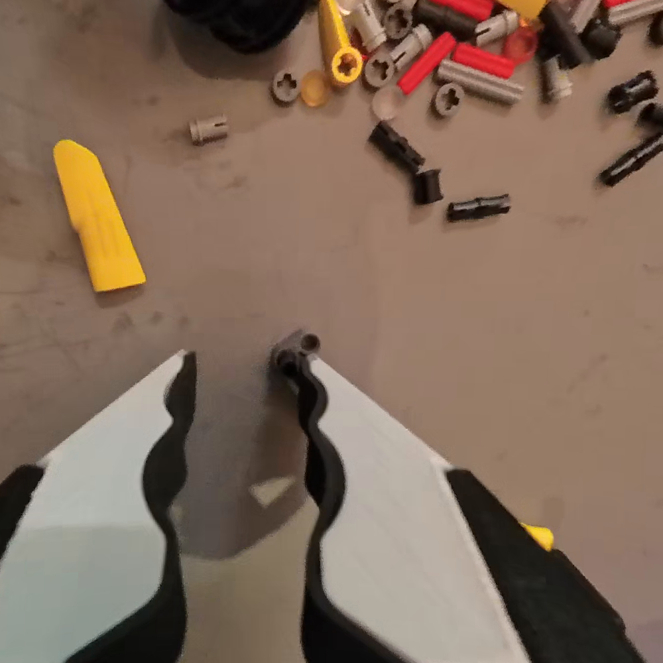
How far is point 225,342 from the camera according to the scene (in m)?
0.163

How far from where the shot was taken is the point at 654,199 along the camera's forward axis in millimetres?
175

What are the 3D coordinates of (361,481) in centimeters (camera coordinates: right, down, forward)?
(0.4, 2.6, 9.0)

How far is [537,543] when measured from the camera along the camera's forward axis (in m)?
0.081

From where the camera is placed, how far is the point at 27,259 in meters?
0.147

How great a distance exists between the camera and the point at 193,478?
17.2cm

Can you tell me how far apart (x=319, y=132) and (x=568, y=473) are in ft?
0.458

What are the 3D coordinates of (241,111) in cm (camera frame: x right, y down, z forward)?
(-2.6, -5.6, 14.9)

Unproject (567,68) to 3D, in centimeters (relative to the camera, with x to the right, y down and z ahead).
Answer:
(5.6, -6.3, 15.7)

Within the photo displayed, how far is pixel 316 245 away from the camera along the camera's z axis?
0.529 feet

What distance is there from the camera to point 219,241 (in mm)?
156

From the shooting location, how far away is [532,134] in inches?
6.49

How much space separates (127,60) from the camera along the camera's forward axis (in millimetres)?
142
